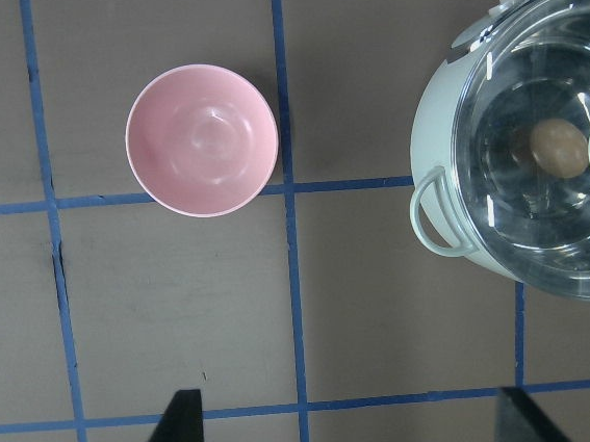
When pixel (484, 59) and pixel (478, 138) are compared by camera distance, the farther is pixel (478, 138).
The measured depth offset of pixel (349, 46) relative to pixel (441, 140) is 9.8 cm.
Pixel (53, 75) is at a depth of 47.6 cm.
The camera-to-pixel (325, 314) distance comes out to 50.8 cm.
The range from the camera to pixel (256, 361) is 51.4 cm.
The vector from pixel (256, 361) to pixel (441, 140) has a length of 29.8 cm.
